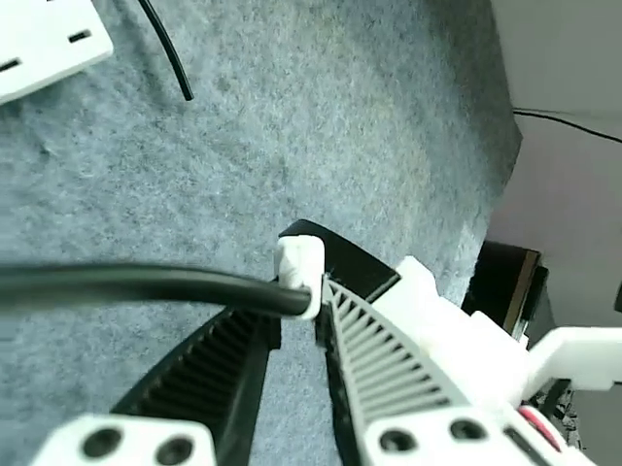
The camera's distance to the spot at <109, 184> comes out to 18 centimeters.
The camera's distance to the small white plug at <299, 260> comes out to 12 centimeters.
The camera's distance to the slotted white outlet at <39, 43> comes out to 13 centimeters.
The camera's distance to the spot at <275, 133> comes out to 25 centimeters.
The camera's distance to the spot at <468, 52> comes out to 47 centimeters.
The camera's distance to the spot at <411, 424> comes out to 8 centimeters.
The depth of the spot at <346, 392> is 9 centimeters.
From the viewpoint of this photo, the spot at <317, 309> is 11 centimeters away.
